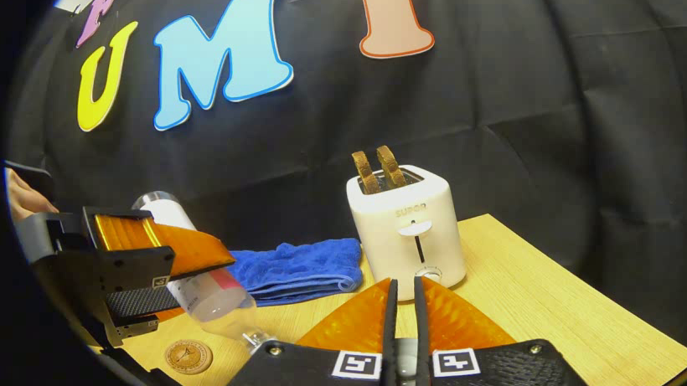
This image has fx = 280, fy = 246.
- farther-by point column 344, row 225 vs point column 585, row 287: 35cm
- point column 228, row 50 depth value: 44cm
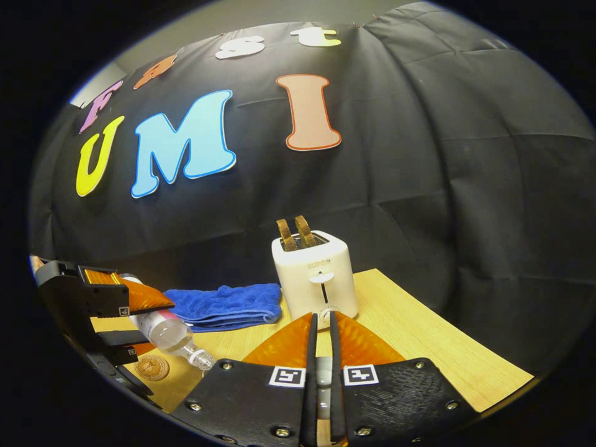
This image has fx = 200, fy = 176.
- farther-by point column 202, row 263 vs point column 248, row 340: 20cm
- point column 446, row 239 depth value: 43cm
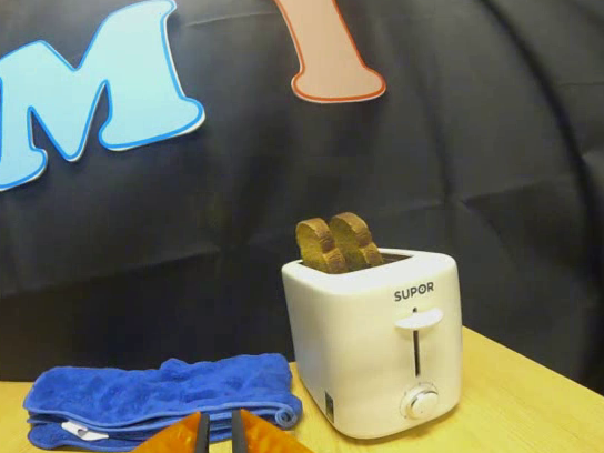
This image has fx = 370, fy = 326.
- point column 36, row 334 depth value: 41cm
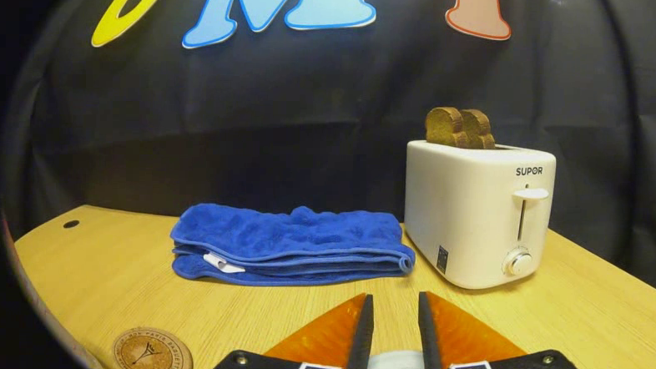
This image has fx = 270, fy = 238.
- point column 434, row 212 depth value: 28cm
